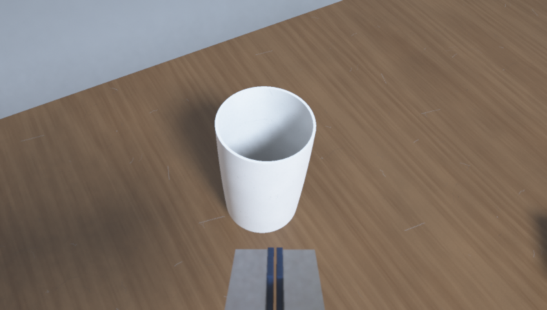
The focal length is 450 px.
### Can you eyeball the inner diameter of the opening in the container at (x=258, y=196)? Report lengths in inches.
About 2.0 inches.

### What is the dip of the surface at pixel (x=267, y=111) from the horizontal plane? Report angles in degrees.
About 89°.

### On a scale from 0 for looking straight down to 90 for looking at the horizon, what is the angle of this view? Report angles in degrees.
About 37°.

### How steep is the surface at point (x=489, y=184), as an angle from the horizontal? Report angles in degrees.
About 0°.

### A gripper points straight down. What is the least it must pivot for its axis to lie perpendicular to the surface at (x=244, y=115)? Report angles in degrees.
About 89°.

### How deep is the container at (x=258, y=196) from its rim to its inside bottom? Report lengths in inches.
About 3.0 inches.

